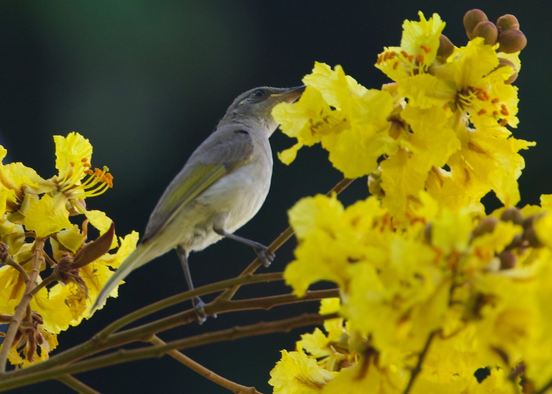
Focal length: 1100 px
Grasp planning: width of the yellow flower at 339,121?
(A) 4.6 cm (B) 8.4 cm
A
